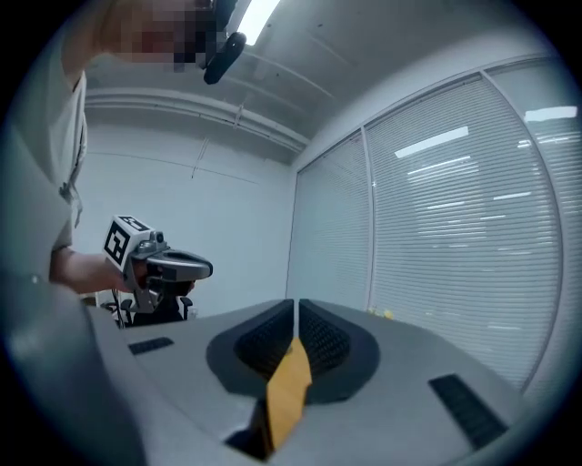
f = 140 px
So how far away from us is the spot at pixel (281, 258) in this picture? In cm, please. 181.1 cm
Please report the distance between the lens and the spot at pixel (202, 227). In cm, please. 143.8 cm
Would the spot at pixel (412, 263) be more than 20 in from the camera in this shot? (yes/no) Yes
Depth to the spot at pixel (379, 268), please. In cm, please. 79.4 cm
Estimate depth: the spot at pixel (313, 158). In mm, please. 1565 mm
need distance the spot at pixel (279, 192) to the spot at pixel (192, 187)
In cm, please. 118.0 cm
